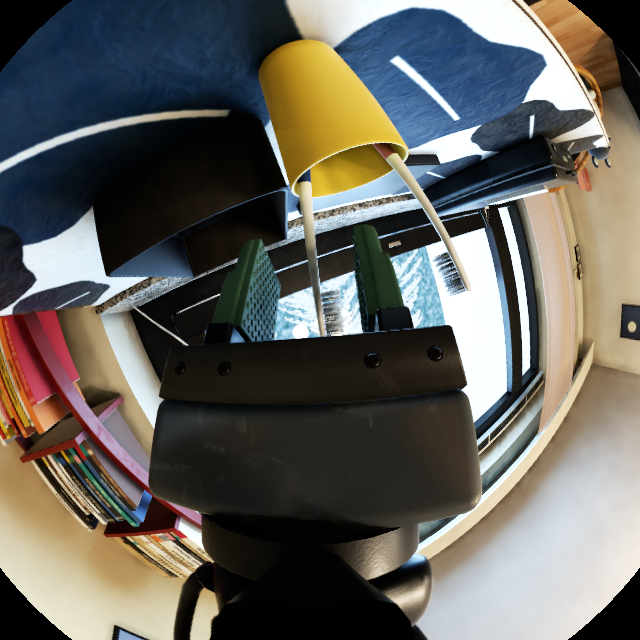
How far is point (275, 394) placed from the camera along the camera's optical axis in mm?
62

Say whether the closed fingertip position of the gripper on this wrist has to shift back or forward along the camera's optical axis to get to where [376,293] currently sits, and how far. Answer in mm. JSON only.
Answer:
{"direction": "back", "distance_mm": 44}

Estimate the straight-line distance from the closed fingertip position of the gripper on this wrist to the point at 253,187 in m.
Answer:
0.088

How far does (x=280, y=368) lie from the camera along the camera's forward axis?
0.217 feet

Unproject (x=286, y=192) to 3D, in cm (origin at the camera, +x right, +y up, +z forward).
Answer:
(-2.7, 10.2, 17.7)

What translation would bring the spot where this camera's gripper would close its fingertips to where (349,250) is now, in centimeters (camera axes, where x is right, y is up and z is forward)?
(11.3, 22.3, 74.1)

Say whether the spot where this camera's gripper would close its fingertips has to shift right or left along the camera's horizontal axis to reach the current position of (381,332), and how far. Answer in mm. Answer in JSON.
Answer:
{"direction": "right", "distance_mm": 22}

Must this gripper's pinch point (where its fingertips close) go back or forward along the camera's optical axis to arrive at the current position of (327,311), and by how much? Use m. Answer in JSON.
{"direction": "forward", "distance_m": 0.020}

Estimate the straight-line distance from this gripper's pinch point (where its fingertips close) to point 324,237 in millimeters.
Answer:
777

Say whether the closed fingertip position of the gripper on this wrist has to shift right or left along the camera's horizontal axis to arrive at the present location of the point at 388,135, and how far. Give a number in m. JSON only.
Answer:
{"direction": "right", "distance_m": 0.037}

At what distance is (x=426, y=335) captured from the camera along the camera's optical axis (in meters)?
0.065

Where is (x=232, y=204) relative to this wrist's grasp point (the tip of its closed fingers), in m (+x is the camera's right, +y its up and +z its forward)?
(-0.061, 0.054, 0.033)

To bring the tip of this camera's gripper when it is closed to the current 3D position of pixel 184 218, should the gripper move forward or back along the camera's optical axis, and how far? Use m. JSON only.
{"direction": "forward", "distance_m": 0.029}

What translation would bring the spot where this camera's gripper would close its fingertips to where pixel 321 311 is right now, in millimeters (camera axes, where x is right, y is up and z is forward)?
(5, -28, 14)

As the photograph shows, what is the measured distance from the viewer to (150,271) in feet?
0.778

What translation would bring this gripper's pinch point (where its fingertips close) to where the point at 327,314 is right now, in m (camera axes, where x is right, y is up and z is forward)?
(0.009, -0.029, 0.024)

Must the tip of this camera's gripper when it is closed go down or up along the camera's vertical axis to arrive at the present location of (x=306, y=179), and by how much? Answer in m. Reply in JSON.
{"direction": "up", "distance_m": 0.048}

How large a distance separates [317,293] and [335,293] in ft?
0.040

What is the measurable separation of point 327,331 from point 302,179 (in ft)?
0.307
